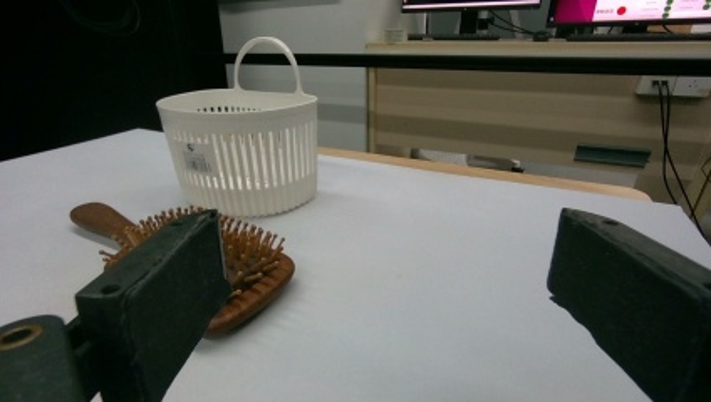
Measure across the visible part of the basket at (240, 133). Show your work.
Physical size: about 14.3 cm
Edge pixels: (171, 157), (315, 109)
Apparent size = sqrt((315 - 171)^2 + (157 - 109)^2) = 152 px
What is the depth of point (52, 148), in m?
1.288
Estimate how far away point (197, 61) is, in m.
1.500
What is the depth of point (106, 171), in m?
0.472
